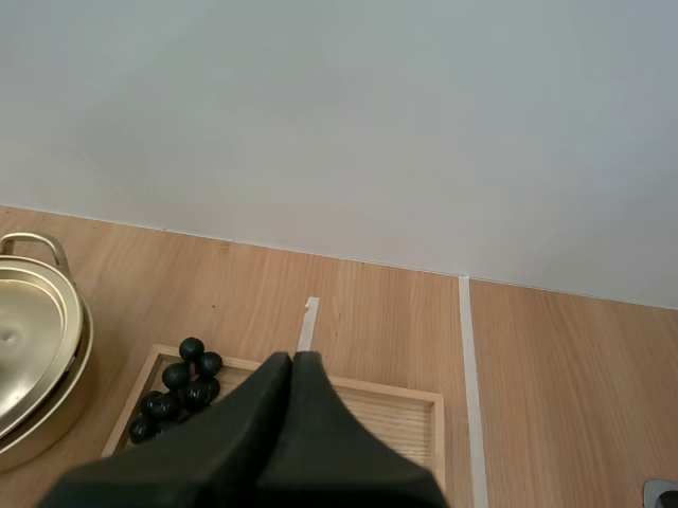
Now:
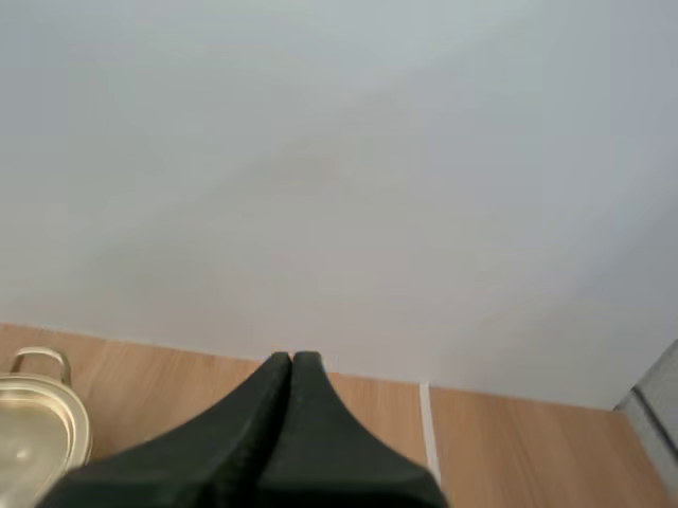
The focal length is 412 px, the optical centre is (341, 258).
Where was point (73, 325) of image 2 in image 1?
[76, 207]
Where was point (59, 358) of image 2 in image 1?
[51, 242]
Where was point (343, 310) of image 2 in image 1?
[373, 190]
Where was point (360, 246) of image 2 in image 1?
[396, 104]
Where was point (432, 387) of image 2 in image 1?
[473, 280]
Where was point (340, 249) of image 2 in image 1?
[370, 109]
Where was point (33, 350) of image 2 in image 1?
[20, 233]
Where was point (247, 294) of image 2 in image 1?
[259, 170]
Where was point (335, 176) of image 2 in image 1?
out of view
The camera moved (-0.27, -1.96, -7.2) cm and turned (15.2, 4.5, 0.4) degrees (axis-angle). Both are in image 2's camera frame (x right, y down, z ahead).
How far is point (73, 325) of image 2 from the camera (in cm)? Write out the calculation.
Same point in image 1: (76, 207)
Lens distortion: small
Without the rotation = (76, 207) rotated by (-15.2, -4.5, -0.4) degrees = (27, 319)
Shift in x = 27 - 73 = -46 px
Pixels from centre = 27 - 341 = -314 px
Depth = (focal length * move right - pixels from centre * move ahead) / shift = (412 * (-0.27) - (-314) * (-7.2)) / (-46) = (-111.24 - 2260.8) / (-46) = -2372.04 / (-46) = 51.6 cm
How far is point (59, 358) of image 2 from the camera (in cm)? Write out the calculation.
Same point in image 1: (51, 242)
Lens distortion: small
Without the rotation = (51, 242) rotated by (-15.2, -4.5, -0.4) degrees = (-9, 358)
Shift in x = -9 - 59 = -68 px
Pixels from centre = -9 - 341 = -350 px
Depth = (focal length * move right - pixels from centre * move ahead) / shift = (412 * (-0.27) - (-350) * (-7.2)) / (-68) = (-111.24 - 2520) / (-68) = -2631.24 / (-68) = 38.7 cm
